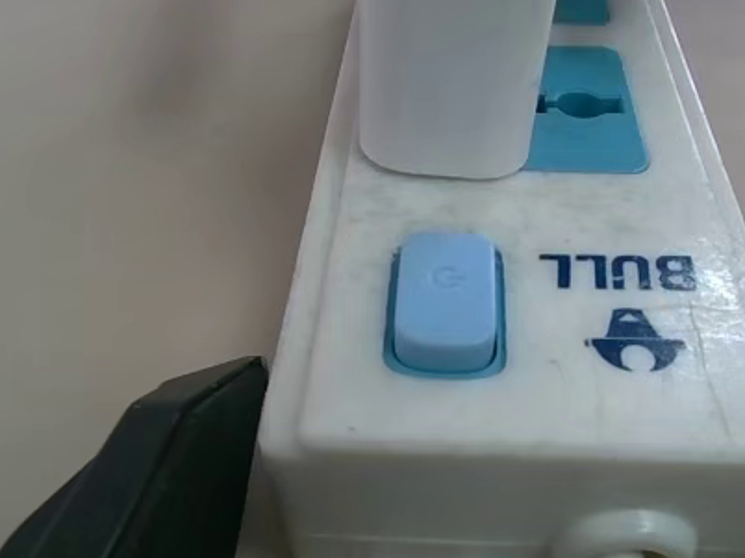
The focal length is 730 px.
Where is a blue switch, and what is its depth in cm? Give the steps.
Pixel: (445, 321)
Opposite edges: (390, 304), (501, 304)
Apparent size = 501 - 390 = 111 px
True size: about 1.2 cm
Distance = focal length * true size / apparent size = 730 * 1.2 / 111 = 7.9 cm
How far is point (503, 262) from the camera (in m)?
0.09
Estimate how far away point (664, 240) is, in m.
0.09
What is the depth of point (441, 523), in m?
0.08
